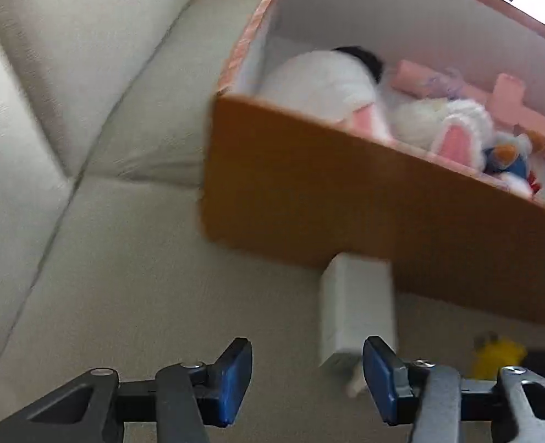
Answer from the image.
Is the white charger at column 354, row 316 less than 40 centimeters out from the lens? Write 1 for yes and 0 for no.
1

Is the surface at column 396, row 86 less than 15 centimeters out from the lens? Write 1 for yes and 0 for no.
0

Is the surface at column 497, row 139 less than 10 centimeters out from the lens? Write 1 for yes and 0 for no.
0

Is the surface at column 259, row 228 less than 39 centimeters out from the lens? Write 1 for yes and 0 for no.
1

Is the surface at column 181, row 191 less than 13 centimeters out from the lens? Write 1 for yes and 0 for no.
0

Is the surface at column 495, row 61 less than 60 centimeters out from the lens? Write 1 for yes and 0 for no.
1

